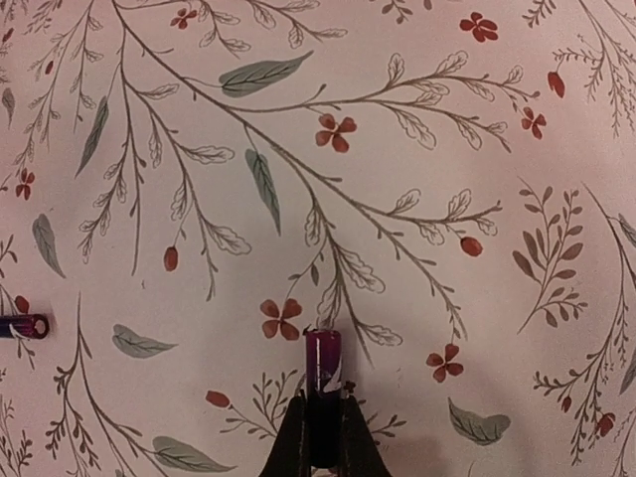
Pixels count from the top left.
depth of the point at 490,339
98 mm
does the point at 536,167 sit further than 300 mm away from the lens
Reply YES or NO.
NO
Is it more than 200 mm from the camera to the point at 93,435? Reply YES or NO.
NO
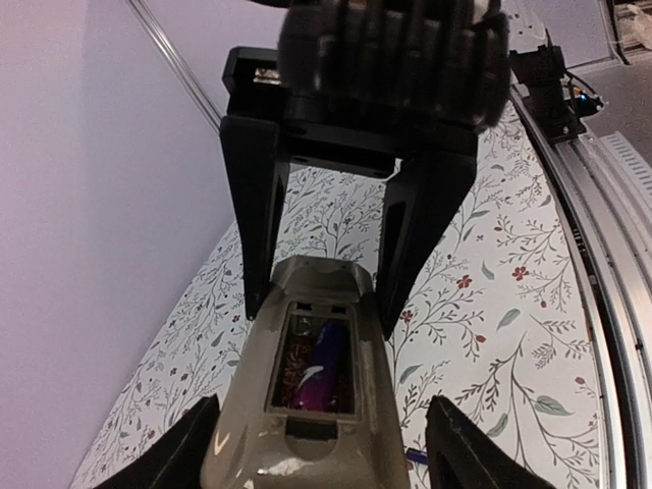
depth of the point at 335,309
127 mm
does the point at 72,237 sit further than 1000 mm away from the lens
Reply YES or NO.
NO
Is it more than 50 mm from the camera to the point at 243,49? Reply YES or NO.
YES
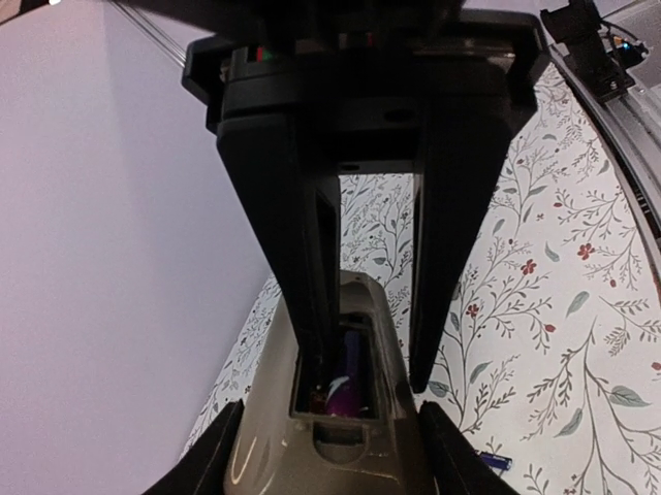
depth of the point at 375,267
521 mm
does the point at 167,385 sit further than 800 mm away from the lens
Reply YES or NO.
NO
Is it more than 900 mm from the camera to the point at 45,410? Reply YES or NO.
NO
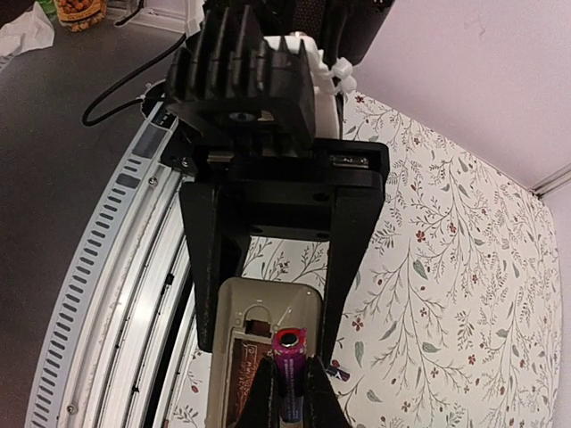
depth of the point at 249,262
331 mm
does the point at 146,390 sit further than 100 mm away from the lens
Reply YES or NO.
YES
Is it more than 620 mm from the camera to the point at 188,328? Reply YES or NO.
NO
